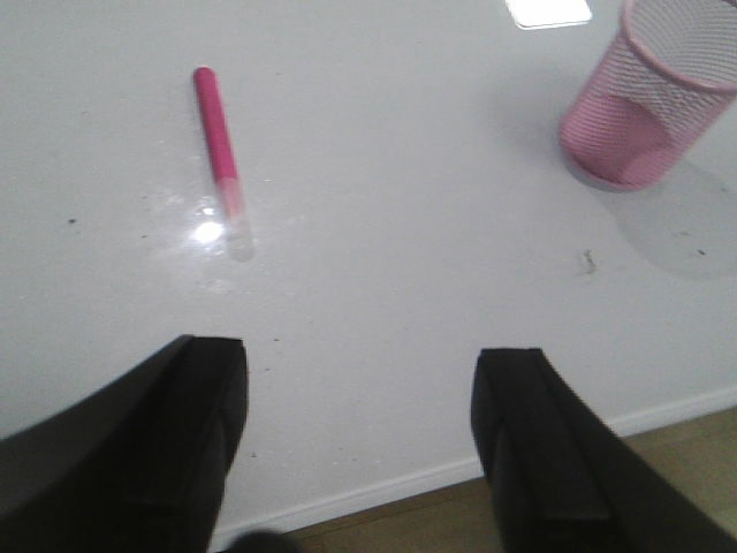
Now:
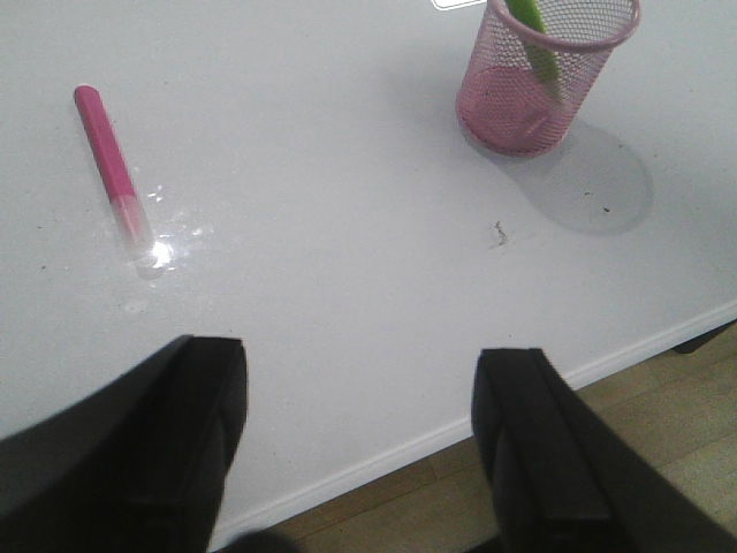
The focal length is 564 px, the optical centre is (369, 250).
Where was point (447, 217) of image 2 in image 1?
[536, 239]
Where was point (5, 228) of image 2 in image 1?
[115, 194]
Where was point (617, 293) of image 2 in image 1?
[706, 342]
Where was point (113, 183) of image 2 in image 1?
[219, 165]
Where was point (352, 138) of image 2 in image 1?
[449, 149]
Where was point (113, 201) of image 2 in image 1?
[217, 181]
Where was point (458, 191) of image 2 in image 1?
[550, 215]
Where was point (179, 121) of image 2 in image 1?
[284, 112]
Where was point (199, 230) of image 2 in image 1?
[293, 219]
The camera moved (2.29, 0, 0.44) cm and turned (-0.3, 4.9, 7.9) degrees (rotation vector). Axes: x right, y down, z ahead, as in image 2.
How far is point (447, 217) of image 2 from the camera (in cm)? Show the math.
Match in image 1: (536, 239)
Lens distortion: small
Corrected for the turn = (536, 239) rotated by (0.3, -4.9, -7.9) degrees = (482, 217)
Parallax in x = 482 - 447 = 35 px
Pixels from centre = 482 - 369 = 113 px
Depth = (focal length · move right - pixels from centre · move ahead) / parallax = (564 · 2.29 - 113 · 0.44) / 35 = (1291.56 - 49.72) / 35 = 1241.84 / 35 = 35.5 cm
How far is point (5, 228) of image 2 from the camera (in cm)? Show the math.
Match in image 1: (115, 194)
Lens distortion: small
Corrected for the turn = (115, 194) rotated by (0.3, -4.9, -7.9) degrees = (49, 229)
Parallax in x = 49 - 5 = 44 px
Pixels from centre = 49 - 369 = -320 px
Depth = (focal length · move right - pixels from centre · move ahead) / parallax = (564 · 2.29 - (-320) · 0.44) / 44 = (1291.56 - (-140.8)) / 44 = 1432.36 / 44 = 32.6 cm
